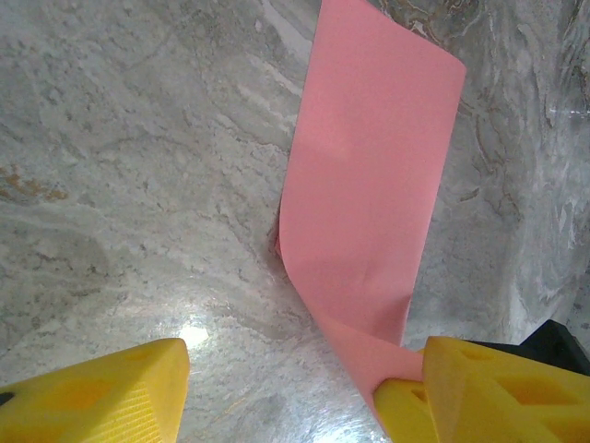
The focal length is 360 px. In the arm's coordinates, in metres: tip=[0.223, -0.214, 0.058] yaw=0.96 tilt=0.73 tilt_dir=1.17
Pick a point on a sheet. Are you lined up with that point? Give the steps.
Sheet: at (369, 174)
Spot straight below the gripper: (217, 292)
Offset right in the image: about 0.076 m
Offset up in the image: about 0.033 m
Image right, in the arm's axes = (cos(yaw), sin(yaw)) = (cos(0.96), sin(0.96)) = (0.574, 0.819)
Image up, in the arm's axes = (-sin(yaw), cos(yaw)) = (-0.819, 0.574)
Move = offset right * image right + offset up * image up = 0.076 * (0.574, 0.819) + 0.033 * (-0.819, 0.574) = (0.017, 0.081) m
New position = tip + move = (0.223, -0.214) + (0.017, 0.081) = (0.240, -0.133) m
Length of the move = sqrt(0.017^2 + 0.081^2) = 0.083 m
Lined up (within 0.02 m)? 0.083 >= 0.02, so no
